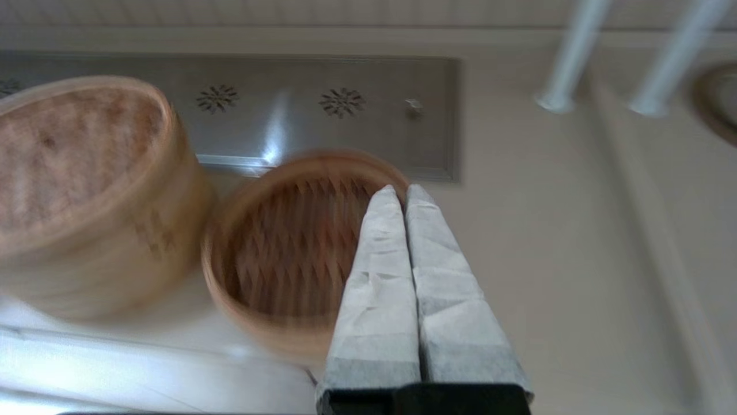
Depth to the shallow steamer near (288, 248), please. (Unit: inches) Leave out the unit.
18.6

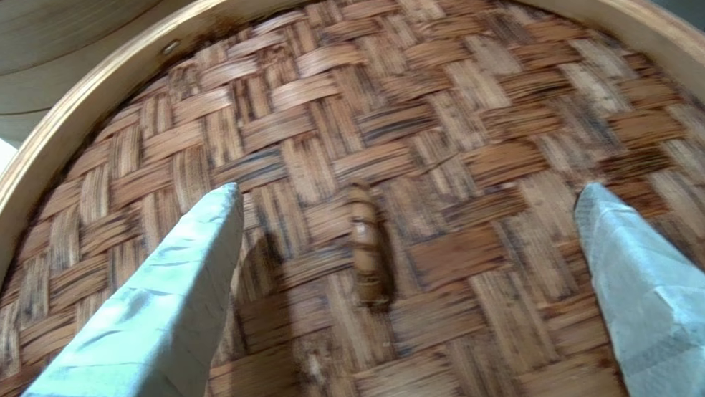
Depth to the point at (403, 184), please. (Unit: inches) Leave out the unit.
5.6

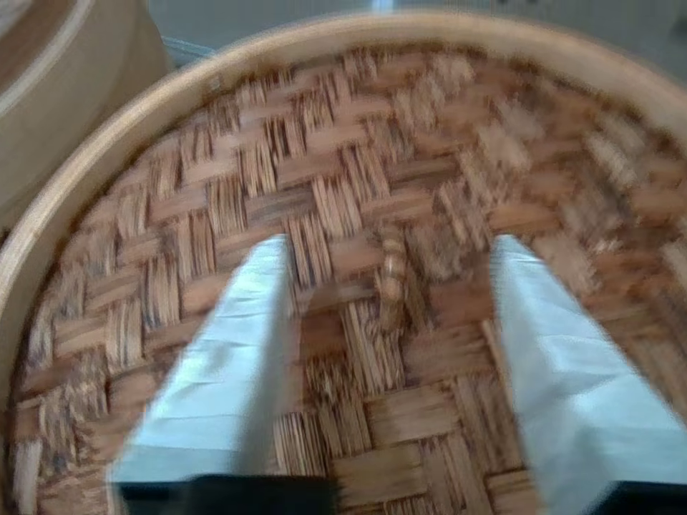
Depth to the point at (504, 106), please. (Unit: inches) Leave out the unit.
6.9

